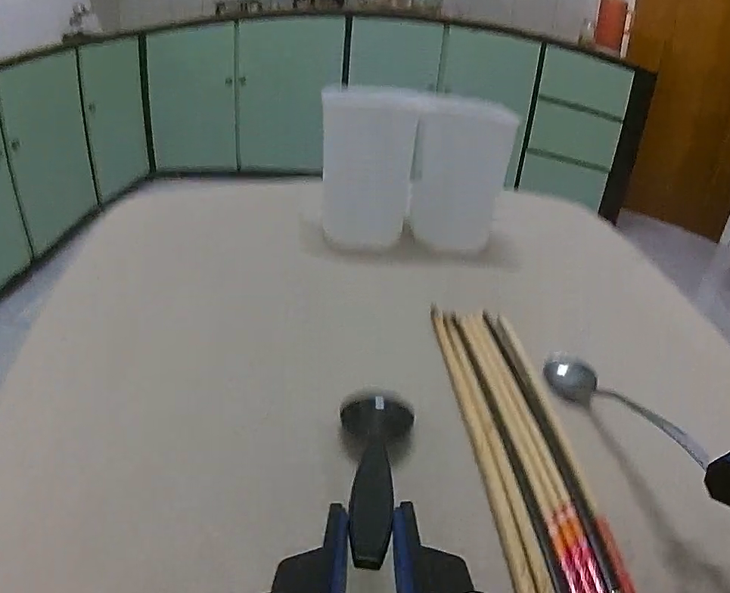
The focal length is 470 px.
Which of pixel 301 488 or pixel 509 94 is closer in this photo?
pixel 301 488

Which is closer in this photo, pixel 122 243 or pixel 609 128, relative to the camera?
pixel 122 243

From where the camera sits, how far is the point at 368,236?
383 millimetres

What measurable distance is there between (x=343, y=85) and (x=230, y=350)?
1739mm

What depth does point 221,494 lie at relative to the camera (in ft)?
0.611

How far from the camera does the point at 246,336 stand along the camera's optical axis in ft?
0.923

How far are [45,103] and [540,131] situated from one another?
1.849 meters

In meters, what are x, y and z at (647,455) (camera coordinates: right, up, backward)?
(0.164, -0.083, -0.219)

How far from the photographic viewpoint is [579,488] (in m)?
0.197

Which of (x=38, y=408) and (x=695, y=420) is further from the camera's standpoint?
(x=695, y=420)

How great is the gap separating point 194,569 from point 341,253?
0.269 metres

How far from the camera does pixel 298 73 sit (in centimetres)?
175.8

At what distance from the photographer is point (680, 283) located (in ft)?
5.256

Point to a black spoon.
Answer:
[375, 446]

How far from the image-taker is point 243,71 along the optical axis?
5.836 ft

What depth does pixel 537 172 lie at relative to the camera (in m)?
1.796

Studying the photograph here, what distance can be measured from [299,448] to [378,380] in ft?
0.211

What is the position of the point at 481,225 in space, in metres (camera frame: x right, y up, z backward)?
(0.098, 0.063, -0.386)

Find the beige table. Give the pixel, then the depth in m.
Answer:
(188, 367), 0.254 m
